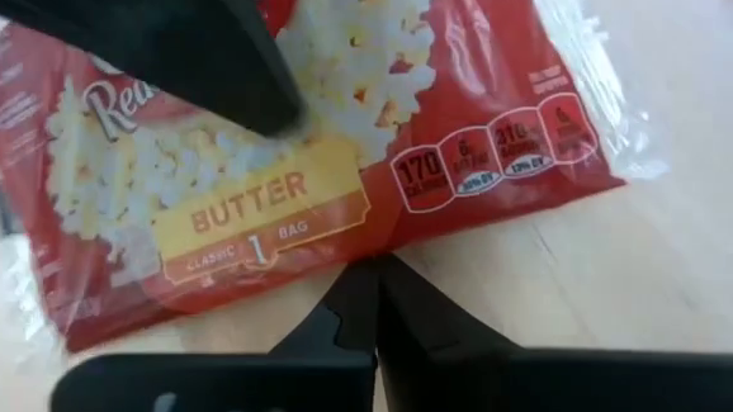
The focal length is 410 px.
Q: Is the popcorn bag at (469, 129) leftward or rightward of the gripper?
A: Right.
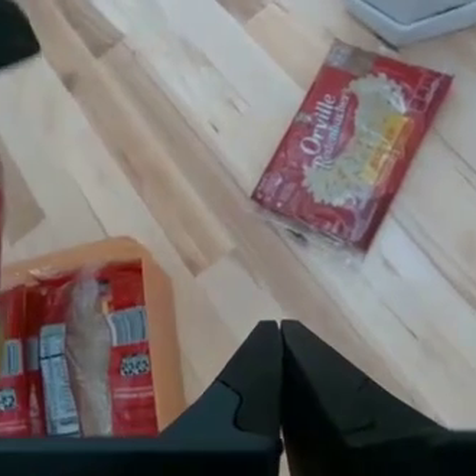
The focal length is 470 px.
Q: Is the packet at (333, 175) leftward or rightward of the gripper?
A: Right.
